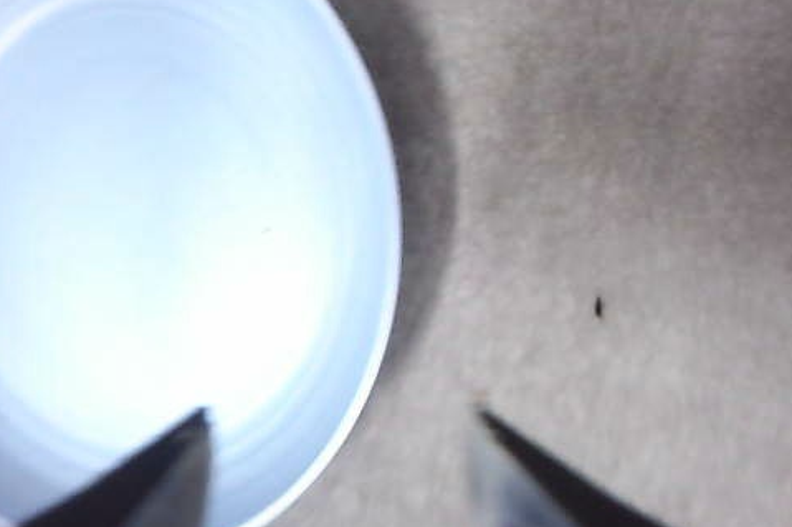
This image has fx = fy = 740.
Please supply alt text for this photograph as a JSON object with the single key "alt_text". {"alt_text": "Close view of a pale round dish on a greyish-beige surface, with two dark gripper tips at the bottom."}
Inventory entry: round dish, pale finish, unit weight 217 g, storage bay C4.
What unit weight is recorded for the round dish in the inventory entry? 217 g
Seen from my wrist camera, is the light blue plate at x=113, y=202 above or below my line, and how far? 0.8 centimetres up
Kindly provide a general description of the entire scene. A pale, round dish, brightly lit and partly cut off by the frame, occupies the left side of the view. It rests on a greyish-beige surface and casts a shadow to its right. Two dark, pointed gripper tips extend into the view from the bottom edge.
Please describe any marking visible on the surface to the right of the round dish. There is a small, dark, elongated speck on the surface.
